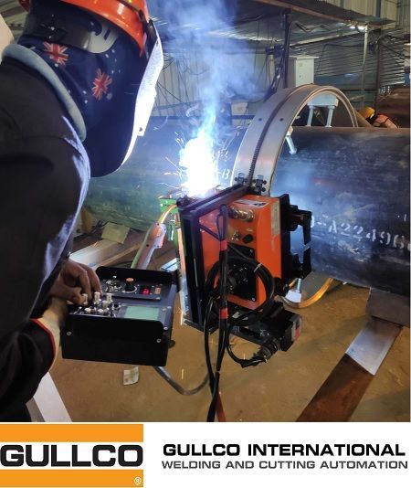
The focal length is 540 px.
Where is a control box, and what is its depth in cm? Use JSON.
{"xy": [123, 319], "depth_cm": 137.7}
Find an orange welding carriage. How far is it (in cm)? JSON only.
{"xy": [249, 242], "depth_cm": 130.2}
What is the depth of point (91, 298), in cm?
148.1
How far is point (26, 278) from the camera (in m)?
1.056
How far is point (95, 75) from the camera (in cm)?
122.8
